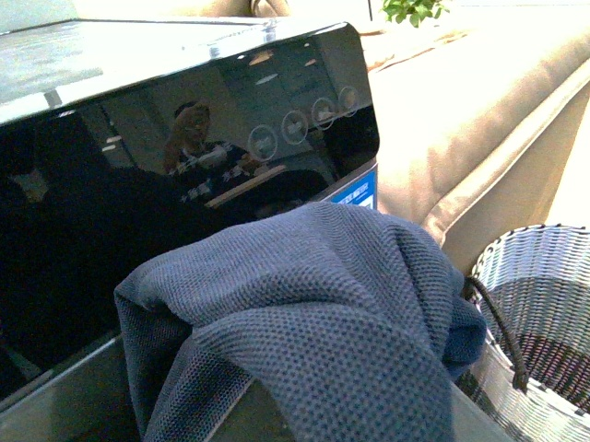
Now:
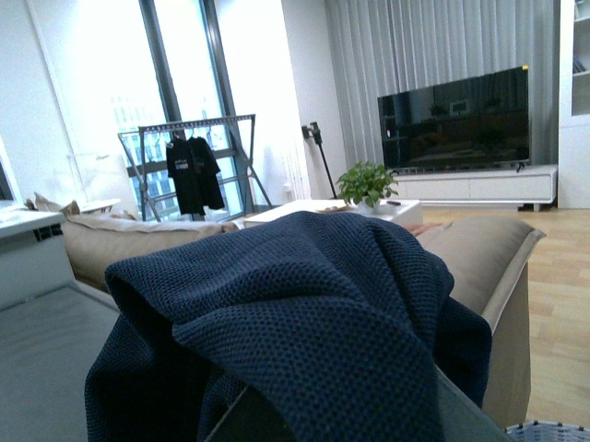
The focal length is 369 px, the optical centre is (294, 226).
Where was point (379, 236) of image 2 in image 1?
on the gripper
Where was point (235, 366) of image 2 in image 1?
on the gripper
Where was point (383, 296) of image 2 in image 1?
on the gripper
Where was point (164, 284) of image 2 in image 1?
on the gripper
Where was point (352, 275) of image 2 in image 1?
on the gripper
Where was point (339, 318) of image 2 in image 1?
on the gripper
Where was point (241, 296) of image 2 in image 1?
on the gripper
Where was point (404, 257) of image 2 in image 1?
on the gripper
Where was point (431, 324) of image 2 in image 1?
on the gripper
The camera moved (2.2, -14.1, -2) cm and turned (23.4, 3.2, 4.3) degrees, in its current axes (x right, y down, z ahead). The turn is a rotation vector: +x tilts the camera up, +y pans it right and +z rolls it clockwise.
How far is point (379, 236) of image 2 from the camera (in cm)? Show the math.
In image 1: it moves with the camera, so can't triangulate
Depth by eye ≈ 8.5 cm
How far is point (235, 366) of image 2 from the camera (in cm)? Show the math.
In image 1: it moves with the camera, so can't triangulate
Depth by eye ≈ 6.2 cm
